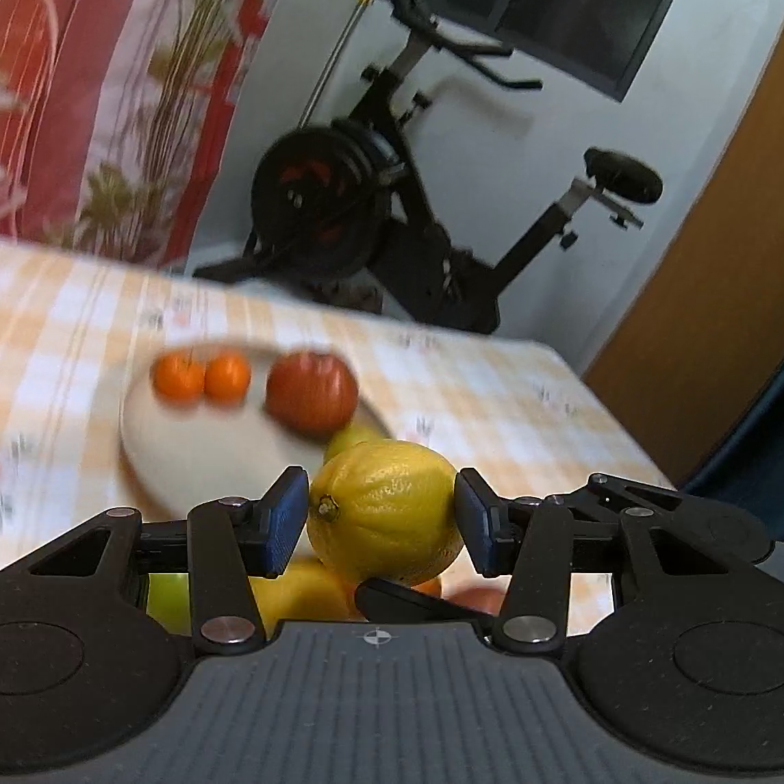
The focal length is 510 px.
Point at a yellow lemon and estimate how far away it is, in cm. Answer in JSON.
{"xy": [383, 498], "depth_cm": 15.0}
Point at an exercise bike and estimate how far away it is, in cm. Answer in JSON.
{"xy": [326, 185], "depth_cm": 138.3}
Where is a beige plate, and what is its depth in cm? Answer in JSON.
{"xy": [196, 454], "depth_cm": 31.5}
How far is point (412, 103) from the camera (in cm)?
125.5
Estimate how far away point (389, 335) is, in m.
0.57
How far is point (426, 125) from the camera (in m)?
1.50
